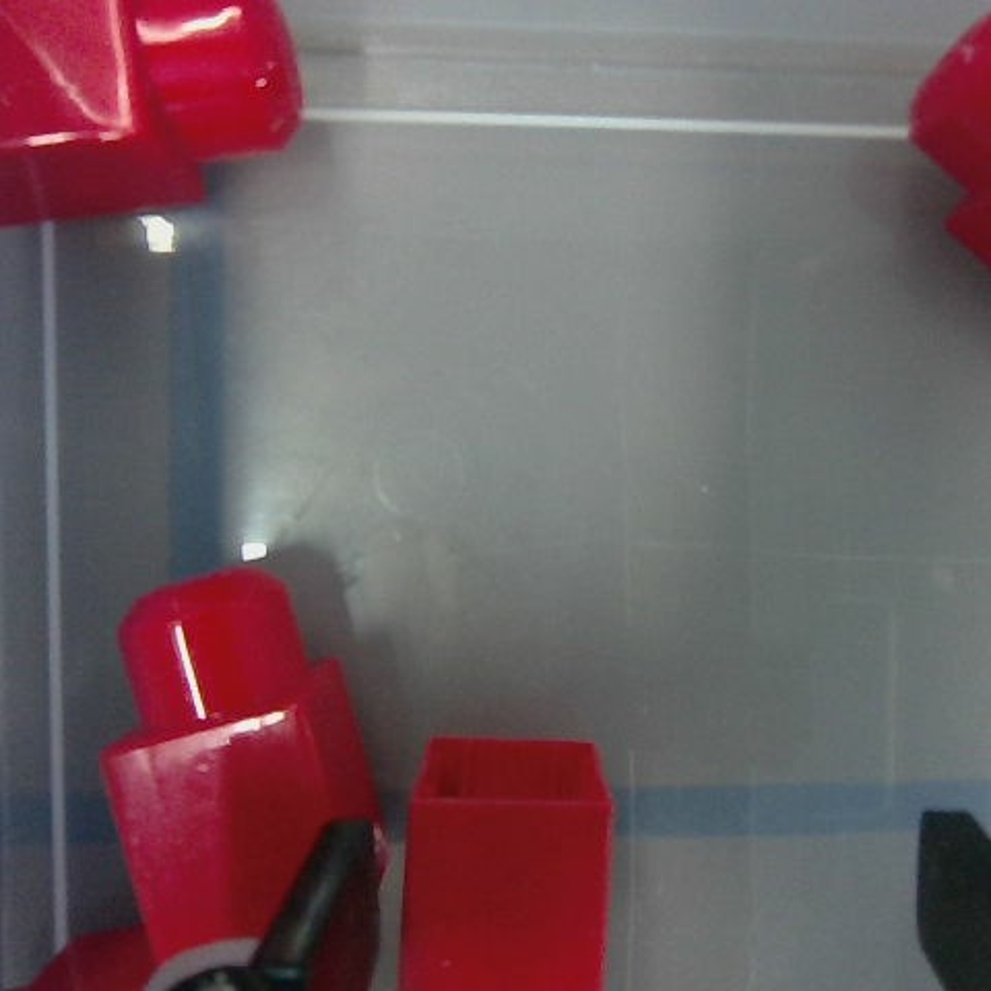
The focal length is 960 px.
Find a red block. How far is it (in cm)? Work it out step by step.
Pixel: (508, 837)
Opposite edges: (406, 863), (608, 869)
Span in pixels = √((608 − 406)² + (869 − 863)²) = 202 px
Actual span ≈ 3.0 cm
Distance = focal length × actual span / span in pixels = 960 × 3.0 / 202 = 14.3 cm
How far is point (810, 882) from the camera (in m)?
0.189
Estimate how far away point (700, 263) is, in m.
0.183
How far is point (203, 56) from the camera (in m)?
0.143
